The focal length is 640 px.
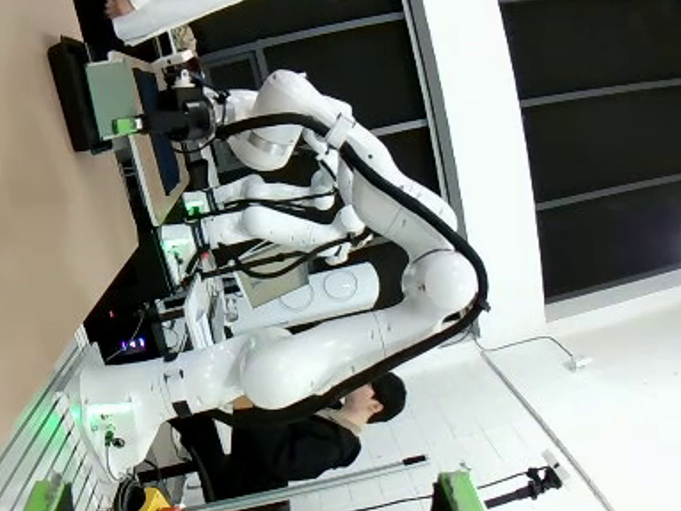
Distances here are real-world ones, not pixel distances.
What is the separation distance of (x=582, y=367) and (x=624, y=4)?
10.219ft

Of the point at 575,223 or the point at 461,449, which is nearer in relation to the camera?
the point at 461,449

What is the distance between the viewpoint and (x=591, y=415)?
412.4cm

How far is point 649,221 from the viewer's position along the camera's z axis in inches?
220.98

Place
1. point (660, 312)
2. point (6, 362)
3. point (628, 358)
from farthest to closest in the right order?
point (660, 312) → point (628, 358) → point (6, 362)

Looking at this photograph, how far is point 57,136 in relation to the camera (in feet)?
2.694

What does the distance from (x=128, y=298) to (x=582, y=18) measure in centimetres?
457.0

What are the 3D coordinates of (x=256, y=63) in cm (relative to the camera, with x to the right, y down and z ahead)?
(-63.1, -152.6, 492.8)

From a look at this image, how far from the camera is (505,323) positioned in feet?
17.718

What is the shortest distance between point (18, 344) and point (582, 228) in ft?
18.318

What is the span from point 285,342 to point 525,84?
15.249 ft

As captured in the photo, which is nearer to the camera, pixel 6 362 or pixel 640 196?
pixel 6 362

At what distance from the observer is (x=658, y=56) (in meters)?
5.175

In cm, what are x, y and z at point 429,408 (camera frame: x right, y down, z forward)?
(69.5, 115.3, 480.5)

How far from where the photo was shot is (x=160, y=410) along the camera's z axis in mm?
1067

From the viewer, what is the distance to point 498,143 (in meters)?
4.989

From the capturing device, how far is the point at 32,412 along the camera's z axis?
2.762ft

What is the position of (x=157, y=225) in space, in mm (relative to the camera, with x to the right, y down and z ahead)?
(-596, -104, 2051)

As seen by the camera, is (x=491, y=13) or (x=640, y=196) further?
(x=640, y=196)

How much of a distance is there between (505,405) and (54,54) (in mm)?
4320

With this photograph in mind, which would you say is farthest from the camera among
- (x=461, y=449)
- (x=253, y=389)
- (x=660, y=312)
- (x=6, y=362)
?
(x=660, y=312)

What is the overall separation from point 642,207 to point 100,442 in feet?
18.526

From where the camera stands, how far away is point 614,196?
5493 mm
